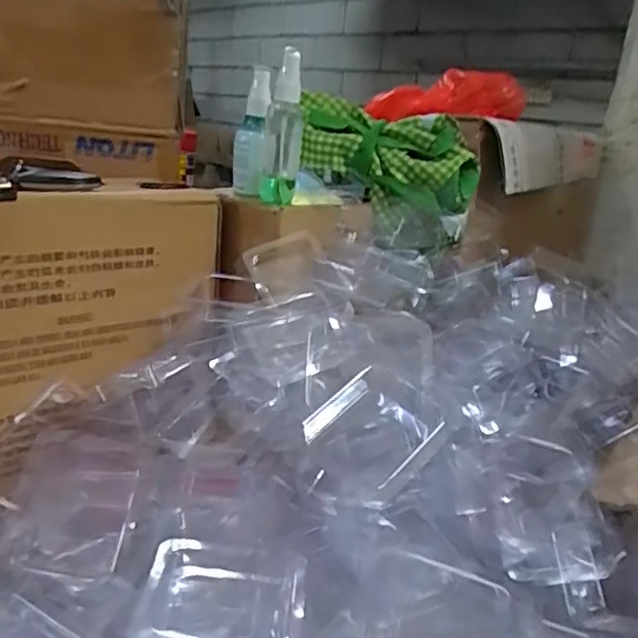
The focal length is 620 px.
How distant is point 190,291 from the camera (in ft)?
1.659

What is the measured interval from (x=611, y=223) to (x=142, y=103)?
729 mm

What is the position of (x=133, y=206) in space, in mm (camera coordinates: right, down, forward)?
(-162, -98, 543)

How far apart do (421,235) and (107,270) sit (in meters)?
0.299

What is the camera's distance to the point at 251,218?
1.913 ft

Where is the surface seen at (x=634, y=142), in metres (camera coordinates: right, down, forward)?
(0.476, -0.267, 0.940)

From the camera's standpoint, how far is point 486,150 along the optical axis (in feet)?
2.534

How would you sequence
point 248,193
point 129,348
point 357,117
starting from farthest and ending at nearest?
1. point 357,117
2. point 248,193
3. point 129,348

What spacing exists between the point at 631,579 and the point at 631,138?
2.264 ft

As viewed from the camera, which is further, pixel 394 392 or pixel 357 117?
pixel 357 117

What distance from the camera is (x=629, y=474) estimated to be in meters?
0.461

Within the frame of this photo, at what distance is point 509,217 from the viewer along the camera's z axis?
0.838 metres

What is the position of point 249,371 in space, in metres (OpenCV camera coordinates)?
(-0.058, 0.045, 0.525)

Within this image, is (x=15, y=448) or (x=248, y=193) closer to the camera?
(x=15, y=448)

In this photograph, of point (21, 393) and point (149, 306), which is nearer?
point (21, 393)

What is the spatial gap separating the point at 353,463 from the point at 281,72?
344 millimetres

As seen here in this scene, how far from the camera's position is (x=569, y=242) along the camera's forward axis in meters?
1.028

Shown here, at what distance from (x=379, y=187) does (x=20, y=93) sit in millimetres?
409

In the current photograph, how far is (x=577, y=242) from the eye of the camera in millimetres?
1028

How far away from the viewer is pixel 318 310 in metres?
0.553

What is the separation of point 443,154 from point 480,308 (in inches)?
6.88

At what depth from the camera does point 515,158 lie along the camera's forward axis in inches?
29.92

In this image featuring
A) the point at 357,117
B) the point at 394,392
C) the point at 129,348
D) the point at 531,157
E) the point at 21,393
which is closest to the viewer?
the point at 394,392
